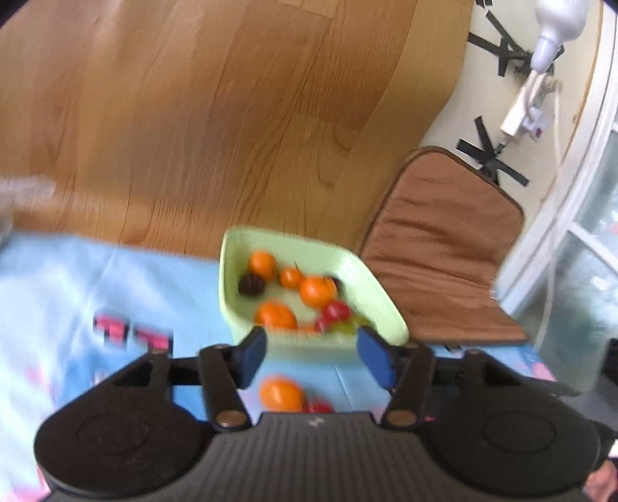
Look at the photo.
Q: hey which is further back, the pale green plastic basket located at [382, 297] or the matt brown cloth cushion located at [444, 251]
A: matt brown cloth cushion
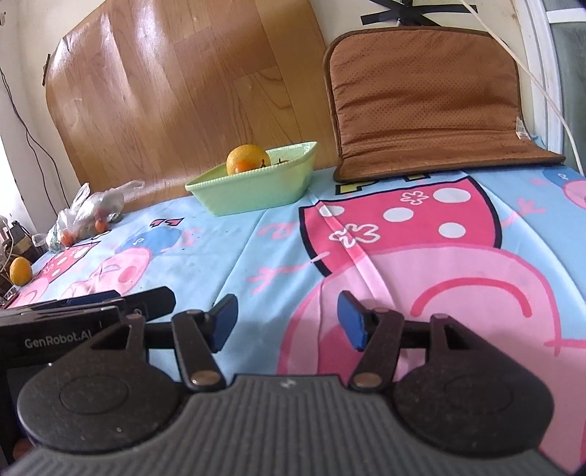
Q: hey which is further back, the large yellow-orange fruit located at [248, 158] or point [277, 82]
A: point [277, 82]
